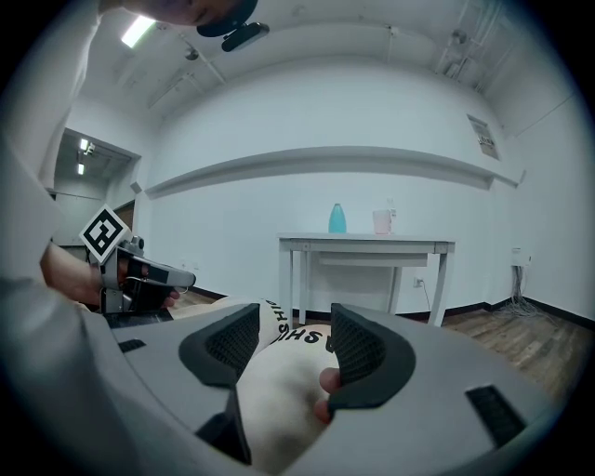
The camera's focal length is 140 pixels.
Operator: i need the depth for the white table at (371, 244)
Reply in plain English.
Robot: In this image, the depth of the white table at (371, 244) is roughly 509 mm.
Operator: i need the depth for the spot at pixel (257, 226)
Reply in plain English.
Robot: In this image, the depth of the spot at pixel (257, 226) is roughly 1298 mm.
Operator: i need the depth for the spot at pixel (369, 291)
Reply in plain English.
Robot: In this image, the depth of the spot at pixel (369, 291) is roughly 1023 mm.
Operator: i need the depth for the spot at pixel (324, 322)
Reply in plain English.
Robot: In this image, the depth of the spot at pixel (324, 322) is roughly 1081 mm.
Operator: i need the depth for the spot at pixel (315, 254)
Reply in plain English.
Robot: In this image, the depth of the spot at pixel (315, 254) is roughly 1125 mm.
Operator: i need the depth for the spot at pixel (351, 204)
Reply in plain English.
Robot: In this image, the depth of the spot at pixel (351, 204) is roughly 1095 mm.
